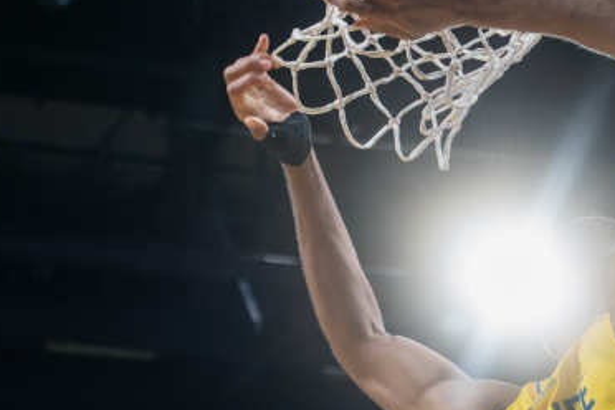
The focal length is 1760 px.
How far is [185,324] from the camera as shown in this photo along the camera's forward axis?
900 cm

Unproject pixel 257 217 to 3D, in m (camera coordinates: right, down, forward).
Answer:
(-0.28, 0.07, 9.85)

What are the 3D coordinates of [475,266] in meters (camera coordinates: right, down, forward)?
(0.85, 0.32, 8.96)

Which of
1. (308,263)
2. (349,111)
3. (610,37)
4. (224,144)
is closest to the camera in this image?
(610,37)

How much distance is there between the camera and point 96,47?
334 inches

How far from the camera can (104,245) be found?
8.44m

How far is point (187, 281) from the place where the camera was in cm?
948

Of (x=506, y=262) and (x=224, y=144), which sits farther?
(x=224, y=144)

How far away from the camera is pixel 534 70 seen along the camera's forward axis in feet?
27.0

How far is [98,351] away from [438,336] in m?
2.97

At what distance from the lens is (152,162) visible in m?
10.7

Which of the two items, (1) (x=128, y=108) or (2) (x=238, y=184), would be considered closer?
(1) (x=128, y=108)

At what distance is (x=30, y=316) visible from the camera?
8.91m

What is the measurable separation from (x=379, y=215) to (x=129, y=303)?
4.61 feet

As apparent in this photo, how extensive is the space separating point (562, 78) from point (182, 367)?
8.84 ft

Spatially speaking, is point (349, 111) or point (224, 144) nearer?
point (349, 111)

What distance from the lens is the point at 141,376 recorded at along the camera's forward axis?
9403mm

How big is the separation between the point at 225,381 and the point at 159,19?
2068mm

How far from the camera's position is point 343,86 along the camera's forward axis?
775 cm

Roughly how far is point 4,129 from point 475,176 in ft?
9.77

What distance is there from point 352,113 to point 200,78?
72cm

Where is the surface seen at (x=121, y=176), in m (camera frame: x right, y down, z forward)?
(-1.14, -0.18, 11.07)

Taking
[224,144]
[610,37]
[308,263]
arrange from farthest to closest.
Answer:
[224,144]
[308,263]
[610,37]
